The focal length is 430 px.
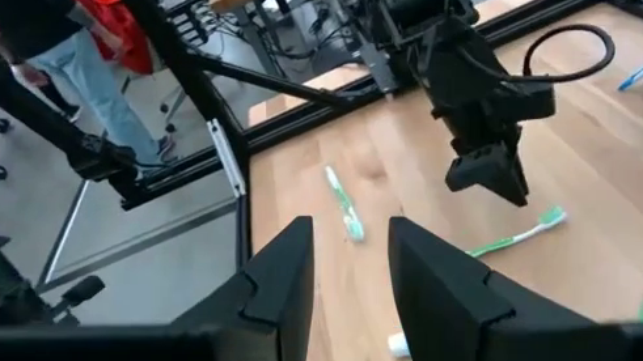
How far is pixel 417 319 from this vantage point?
0.090 metres

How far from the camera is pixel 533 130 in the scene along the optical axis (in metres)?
0.603

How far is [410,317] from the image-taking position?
8.9 centimetres

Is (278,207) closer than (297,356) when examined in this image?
No

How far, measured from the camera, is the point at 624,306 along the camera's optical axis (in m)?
0.409

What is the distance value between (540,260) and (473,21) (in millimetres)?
269

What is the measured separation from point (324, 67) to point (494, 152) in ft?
6.575

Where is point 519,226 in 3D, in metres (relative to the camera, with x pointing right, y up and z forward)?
(0.235, -0.055, 0.508)

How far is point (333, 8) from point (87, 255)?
7.020 feet

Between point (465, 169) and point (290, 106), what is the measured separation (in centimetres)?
54.5

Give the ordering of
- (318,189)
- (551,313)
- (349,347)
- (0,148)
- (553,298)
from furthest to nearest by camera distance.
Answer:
(0,148), (318,189), (349,347), (553,298), (551,313)

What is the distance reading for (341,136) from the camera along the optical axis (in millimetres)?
769

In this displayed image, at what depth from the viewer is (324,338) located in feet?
1.667

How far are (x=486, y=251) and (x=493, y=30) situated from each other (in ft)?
1.597

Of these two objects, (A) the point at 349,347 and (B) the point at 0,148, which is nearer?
(A) the point at 349,347

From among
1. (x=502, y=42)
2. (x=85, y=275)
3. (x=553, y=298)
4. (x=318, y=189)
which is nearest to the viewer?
(x=553, y=298)

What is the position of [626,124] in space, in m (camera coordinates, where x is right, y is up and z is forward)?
(0.395, 0.072, 0.547)

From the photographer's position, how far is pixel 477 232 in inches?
20.73

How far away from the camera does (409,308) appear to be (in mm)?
95

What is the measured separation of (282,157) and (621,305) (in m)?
0.554

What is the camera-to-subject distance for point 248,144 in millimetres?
841

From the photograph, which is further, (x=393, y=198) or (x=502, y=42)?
(x=502, y=42)

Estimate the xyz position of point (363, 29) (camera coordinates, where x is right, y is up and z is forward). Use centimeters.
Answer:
(23.8, 86.4, 238.7)
